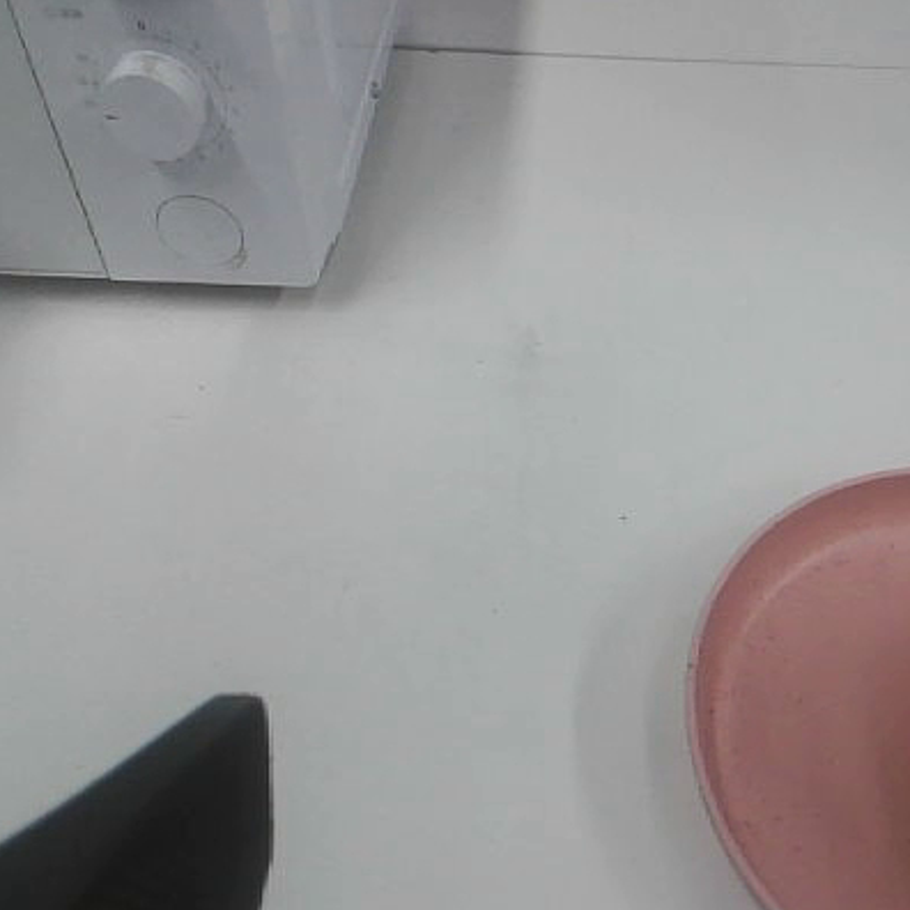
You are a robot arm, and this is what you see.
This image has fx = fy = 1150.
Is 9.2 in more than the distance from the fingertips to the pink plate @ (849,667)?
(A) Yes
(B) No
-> B
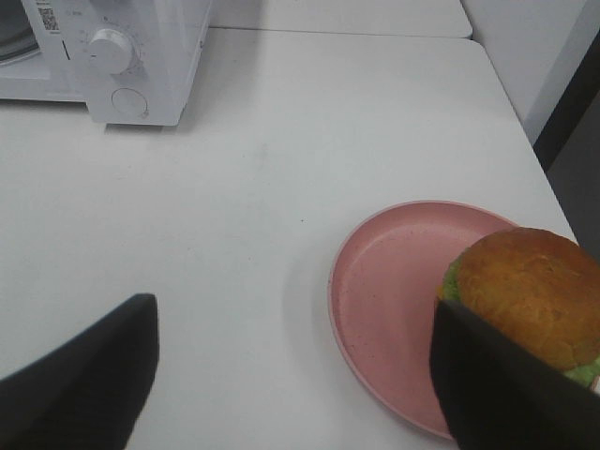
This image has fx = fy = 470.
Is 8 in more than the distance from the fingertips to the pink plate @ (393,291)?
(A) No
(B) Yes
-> A
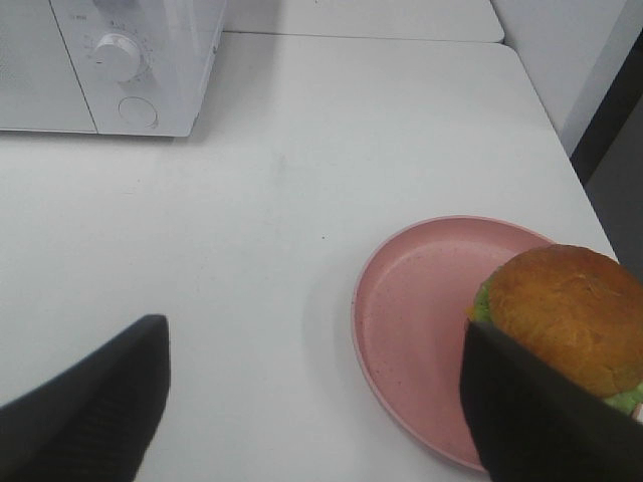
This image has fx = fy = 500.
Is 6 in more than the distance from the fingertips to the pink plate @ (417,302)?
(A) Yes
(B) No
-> B
